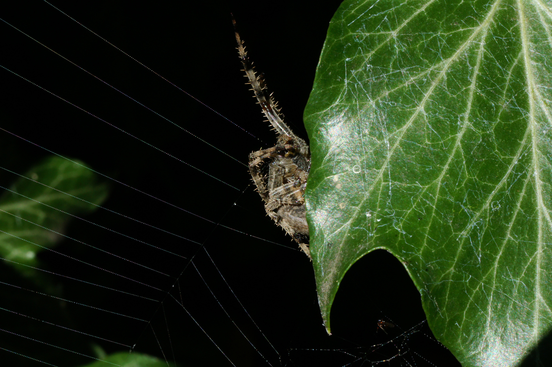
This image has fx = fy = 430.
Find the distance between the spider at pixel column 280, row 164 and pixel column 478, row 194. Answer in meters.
Approximately 0.022m.
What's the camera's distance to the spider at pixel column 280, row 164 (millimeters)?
Approximately 48mm.
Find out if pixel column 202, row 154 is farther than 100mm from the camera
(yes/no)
No.
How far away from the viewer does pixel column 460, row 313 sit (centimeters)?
Approximately 3.2cm.
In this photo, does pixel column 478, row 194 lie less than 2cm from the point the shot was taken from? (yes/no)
No.
